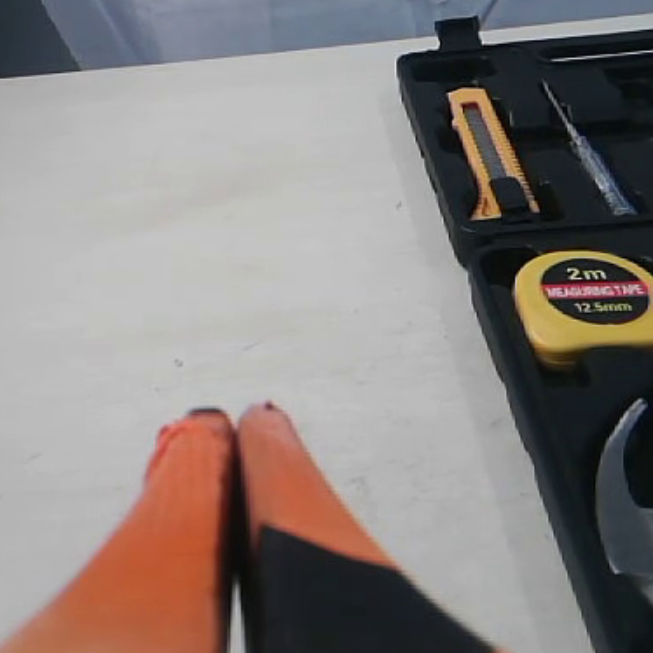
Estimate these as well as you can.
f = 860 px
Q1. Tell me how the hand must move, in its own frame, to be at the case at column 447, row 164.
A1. Right 5.0 in, down 2.3 in, forward 15.0 in

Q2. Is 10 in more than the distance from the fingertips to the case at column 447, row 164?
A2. No

